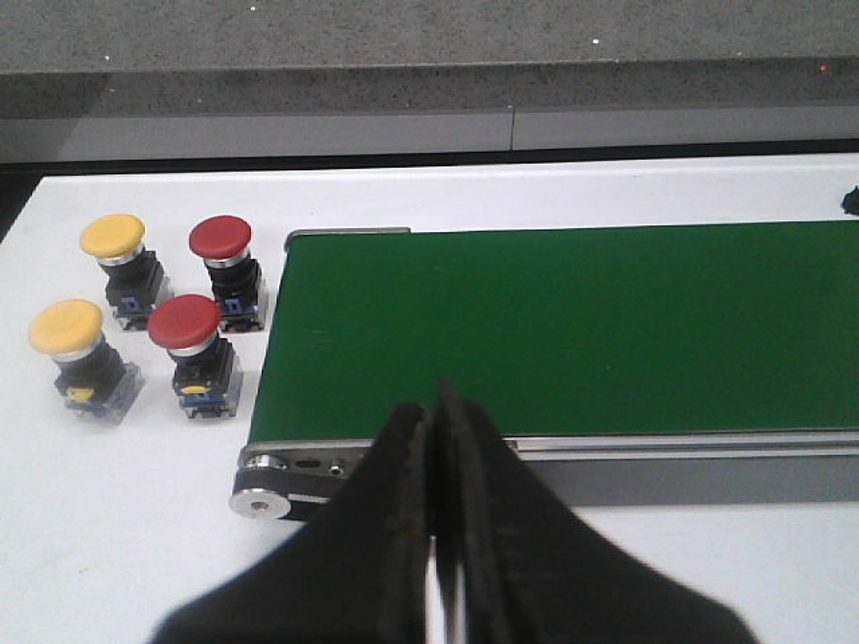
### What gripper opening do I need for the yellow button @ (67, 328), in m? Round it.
0.04 metres.

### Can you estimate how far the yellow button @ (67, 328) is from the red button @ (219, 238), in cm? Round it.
10 centimetres.

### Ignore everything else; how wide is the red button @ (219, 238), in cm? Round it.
4 centimetres.

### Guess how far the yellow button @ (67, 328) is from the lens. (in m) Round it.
0.36 metres.

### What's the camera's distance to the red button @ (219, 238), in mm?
410 millimetres.

